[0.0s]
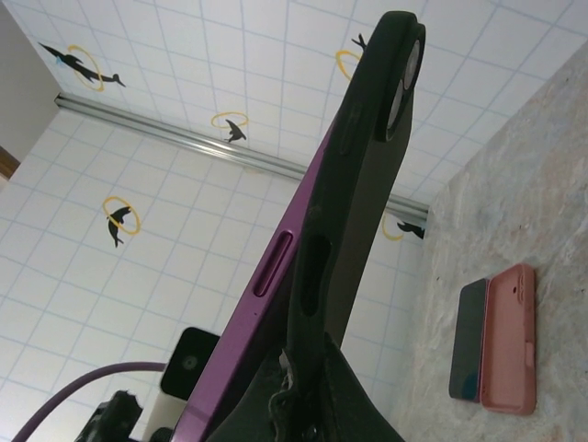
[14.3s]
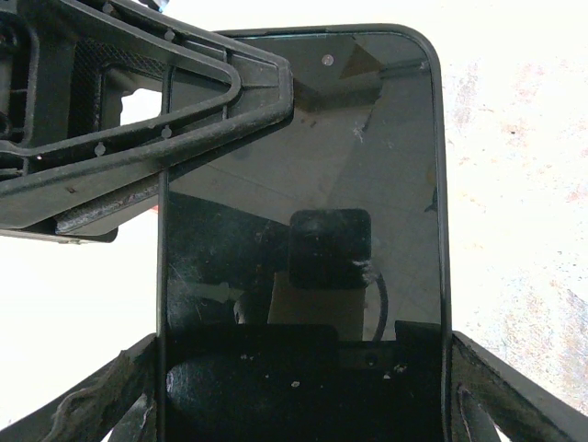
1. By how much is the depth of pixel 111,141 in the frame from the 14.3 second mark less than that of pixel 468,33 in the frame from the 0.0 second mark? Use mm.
387 mm.
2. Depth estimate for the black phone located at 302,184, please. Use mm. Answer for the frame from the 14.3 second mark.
91 mm.
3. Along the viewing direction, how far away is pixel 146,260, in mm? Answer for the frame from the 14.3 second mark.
366 mm.
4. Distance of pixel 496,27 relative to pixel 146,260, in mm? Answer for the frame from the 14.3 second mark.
363 mm.
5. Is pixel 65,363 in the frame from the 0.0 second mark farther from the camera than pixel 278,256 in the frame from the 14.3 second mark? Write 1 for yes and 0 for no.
1
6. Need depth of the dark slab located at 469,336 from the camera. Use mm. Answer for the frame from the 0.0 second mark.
448 mm.
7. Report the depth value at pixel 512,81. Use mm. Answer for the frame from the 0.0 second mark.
508 mm.
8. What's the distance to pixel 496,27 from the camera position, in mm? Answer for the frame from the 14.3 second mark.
254 mm.
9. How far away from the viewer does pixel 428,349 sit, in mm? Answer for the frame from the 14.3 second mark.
84 mm.
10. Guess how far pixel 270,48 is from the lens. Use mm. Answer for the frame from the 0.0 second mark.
590 mm.
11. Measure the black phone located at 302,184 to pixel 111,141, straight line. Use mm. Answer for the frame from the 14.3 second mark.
46 mm.
